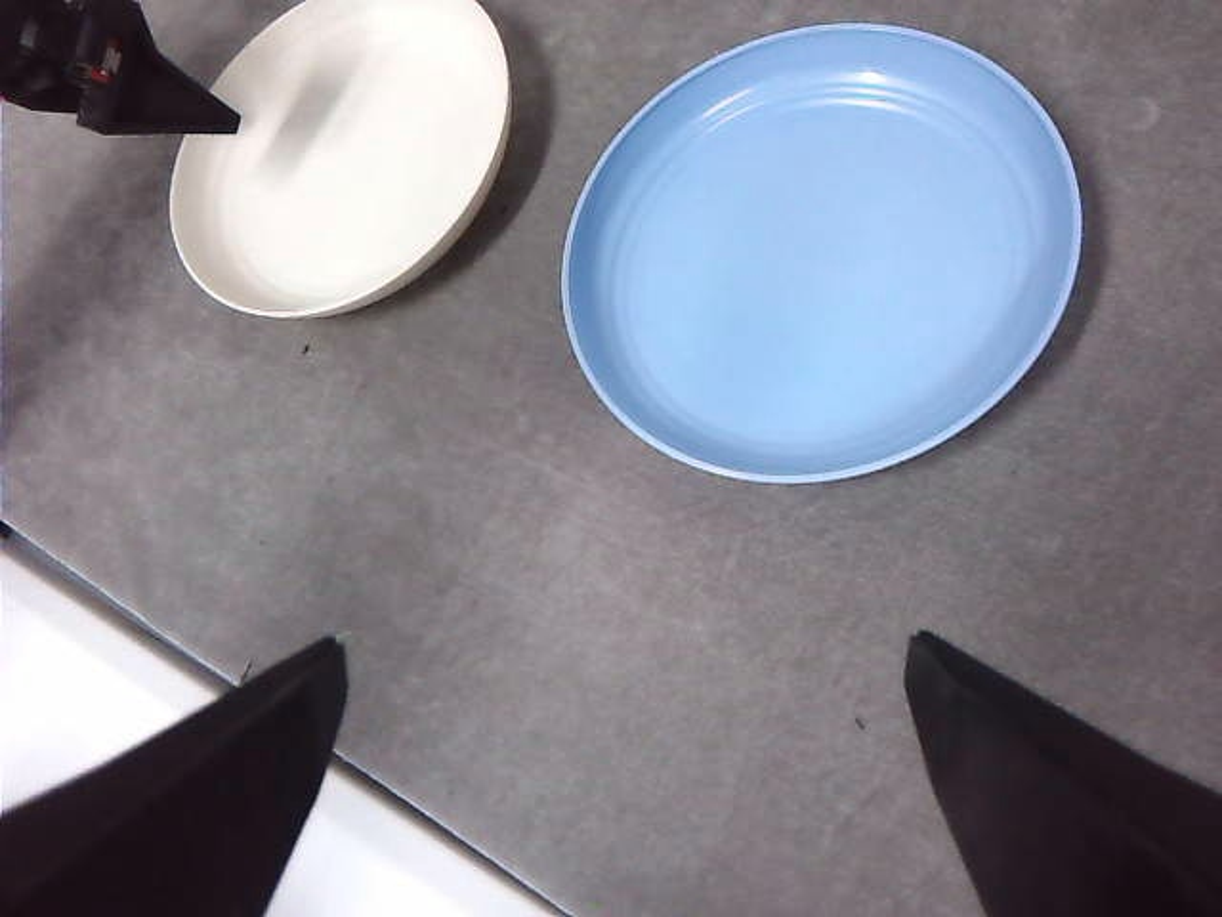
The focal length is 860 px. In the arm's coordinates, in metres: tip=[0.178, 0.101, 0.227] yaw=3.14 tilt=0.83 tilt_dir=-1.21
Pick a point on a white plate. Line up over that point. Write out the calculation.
White plate: pixel (344, 153)
Where the gripper would land: (836, 750)
Error right in the image ≈ -0.229 m
Error up in the image ≈ 0.305 m
Image right, in the arm's axes = (cos(yaw), sin(yaw)) = (cos(3.14), sin(3.14)) = (-1.000, 0.002)
Image up, in the arm's axes = (-sin(yaw), cos(yaw)) = (-0.002, -1.000)
Move = error right × image right + error up × image up = -0.229 × (-1.000, 0.002) + 0.305 × (-0.002, -1.000) = (0.228, -0.305) m
Target = tip + move = (0.178, 0.101) + (0.228, -0.305) = (0.406, -0.204) m
Distance to move = √(0.228² + (-0.305)²) = 0.381 m
Lined up to begin with (within 0.02 m)? 0.381 ≥ 0.02, so no
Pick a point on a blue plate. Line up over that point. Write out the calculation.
Blue plate: pixel (823, 247)
Where the gripper would land: (836, 750)
Error right in the image ≈ 0.014 m
Error up in the image ≈ 0.199 m
Image right, in the arm's axes = (cos(yaw), sin(yaw)) = (cos(3.14), sin(3.14)) = (-1.000, 0.002)
Image up, in the arm's axes = (-sin(yaw), cos(yaw)) = (-0.002, -1.000)
Move = error right × image right + error up × image up = 0.014 × (-1.000, 0.002) + 0.199 × (-0.002, -1.000) = (-0.014, -0.199) m
Target = tip + move = (0.178, 0.101) + (-0.014, -0.199) = (0.164, -0.098) m
Distance to move = √((-0.014)² + (-0.199)²) = 0.199 m
Lined up to begin with (within 0.02 m)? 0.199 ≥ 0.02, so no
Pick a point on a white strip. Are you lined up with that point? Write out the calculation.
White strip: pixel (84, 696)
Where the gripper would land: (836, 750)
Error right in the image ≈ -0.345 m
Error up in the image ≈ 0.028 m
Image right, in the arm's axes = (cos(yaw), sin(yaw)) = (cos(3.14), sin(3.14)) = (-1.000, 0.002)
Image up, in the arm's axes = (-sin(yaw), cos(yaw)) = (-0.002, -1.000)
Move = error right × image right + error up × image up = -0.345 × (-1.000, 0.002) + 0.028 × (-0.002, -1.000) = (0.345, -0.029) m
Target = tip + move = (0.178, 0.101) + (0.345, -0.029) = (0.523, 0.072) m
Distance to move = √(0.345² + (-0.029)²) = 0.346 m
Lined up (within 0.02 m)? 0.346 ≥ 0.02, so no
